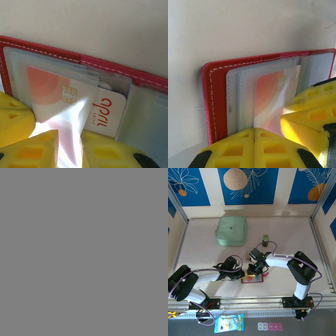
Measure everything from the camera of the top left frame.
The orange credit card near x=69, y=146 lies at roughly 10 centimetres from the camera.
